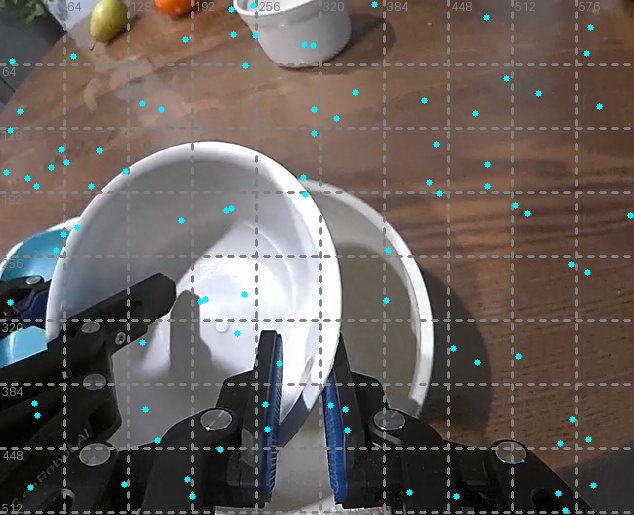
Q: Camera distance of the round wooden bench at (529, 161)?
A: The depth is 0.203 m.
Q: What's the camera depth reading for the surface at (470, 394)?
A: About 0.166 m from the camera.
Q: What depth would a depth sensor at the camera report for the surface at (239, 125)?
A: Approximately 0.279 m.
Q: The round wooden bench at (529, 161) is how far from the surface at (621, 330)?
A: About 0.108 m.
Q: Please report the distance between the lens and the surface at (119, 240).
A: Maybe 0.150 m.
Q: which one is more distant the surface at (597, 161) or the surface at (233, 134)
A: The surface at (233, 134) sits farther back.
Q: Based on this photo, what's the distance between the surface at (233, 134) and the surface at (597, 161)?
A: 0.247 m
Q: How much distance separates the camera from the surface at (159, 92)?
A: The depth is 0.333 m.
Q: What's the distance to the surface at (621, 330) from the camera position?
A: Maybe 0.152 m.
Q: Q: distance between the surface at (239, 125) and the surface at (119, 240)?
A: 0.160 m
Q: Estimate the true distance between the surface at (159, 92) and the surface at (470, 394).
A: ~0.351 m
